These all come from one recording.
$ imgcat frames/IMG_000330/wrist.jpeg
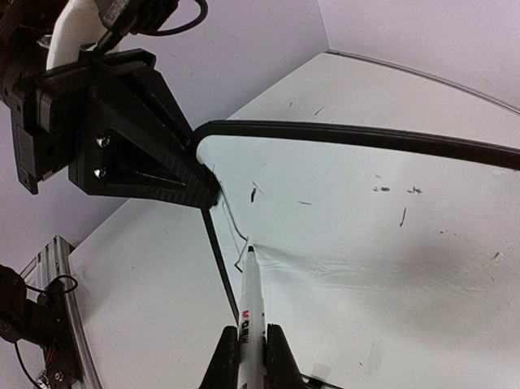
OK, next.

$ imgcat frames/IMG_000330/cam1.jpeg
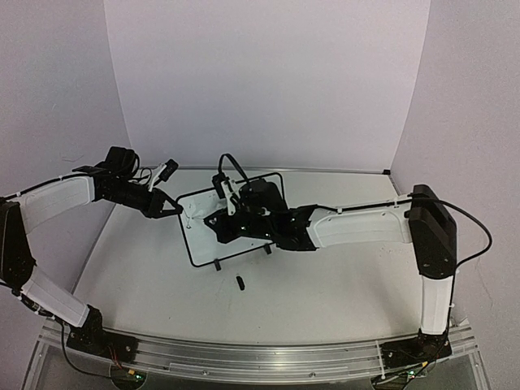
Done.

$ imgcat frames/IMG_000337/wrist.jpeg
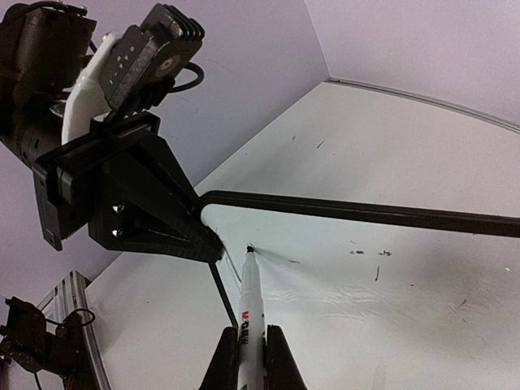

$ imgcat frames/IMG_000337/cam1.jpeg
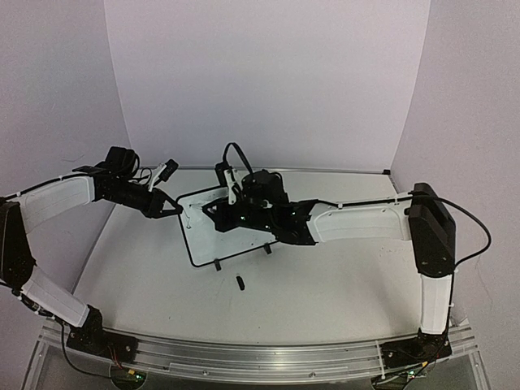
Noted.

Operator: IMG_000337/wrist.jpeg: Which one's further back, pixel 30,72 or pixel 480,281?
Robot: Pixel 30,72
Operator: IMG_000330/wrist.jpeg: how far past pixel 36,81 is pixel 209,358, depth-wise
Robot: About 16.9 centimeters
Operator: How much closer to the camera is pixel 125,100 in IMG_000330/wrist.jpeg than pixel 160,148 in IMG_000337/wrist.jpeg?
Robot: 4.8 centimeters
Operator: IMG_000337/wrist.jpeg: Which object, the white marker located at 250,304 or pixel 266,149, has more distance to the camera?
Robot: Pixel 266,149
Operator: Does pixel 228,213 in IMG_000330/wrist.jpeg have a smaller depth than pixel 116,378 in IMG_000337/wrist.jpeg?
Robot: Yes
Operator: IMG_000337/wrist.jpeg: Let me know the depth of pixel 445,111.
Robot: About 40.1 centimeters
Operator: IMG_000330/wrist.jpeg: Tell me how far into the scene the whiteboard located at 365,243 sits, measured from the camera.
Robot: About 11.2 centimeters
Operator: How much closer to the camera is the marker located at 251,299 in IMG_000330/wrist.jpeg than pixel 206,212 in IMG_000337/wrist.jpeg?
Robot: 4.2 centimeters
